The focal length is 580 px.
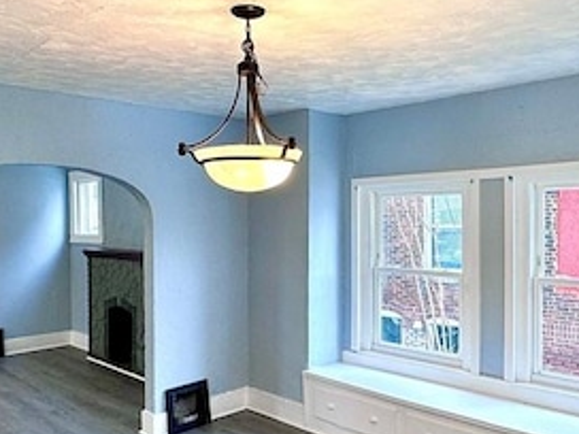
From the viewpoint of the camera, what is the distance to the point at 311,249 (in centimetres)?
453

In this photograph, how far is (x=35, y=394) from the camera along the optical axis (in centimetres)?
552

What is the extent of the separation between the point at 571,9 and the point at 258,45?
139 cm

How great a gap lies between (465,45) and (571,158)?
115cm

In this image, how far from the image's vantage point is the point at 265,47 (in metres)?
2.90

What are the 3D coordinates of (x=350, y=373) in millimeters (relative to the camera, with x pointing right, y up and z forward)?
(470, -1203, 4386)

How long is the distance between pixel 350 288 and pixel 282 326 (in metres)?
0.65

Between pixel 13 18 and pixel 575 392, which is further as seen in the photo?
pixel 575 392

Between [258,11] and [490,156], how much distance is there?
2.18m

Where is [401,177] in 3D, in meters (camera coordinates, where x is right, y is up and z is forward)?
(0.85, 0.29, 4.37)

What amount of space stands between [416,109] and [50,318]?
5604mm

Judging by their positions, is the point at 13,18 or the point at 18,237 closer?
the point at 13,18

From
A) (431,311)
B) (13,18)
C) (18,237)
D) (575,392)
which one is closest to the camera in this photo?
(13,18)

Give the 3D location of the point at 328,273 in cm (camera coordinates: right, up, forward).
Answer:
(33, -46, 467)

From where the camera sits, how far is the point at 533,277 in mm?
3699

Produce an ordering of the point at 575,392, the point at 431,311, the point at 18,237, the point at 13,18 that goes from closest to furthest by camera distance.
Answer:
1. the point at 13,18
2. the point at 575,392
3. the point at 431,311
4. the point at 18,237

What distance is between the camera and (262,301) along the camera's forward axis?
194 inches

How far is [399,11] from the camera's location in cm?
241

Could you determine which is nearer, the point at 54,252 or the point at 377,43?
the point at 377,43

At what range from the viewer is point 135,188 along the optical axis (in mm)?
4318

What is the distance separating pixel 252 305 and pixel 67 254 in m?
3.88

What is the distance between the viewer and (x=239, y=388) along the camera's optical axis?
4.97m

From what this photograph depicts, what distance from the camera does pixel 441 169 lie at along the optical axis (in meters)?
4.14
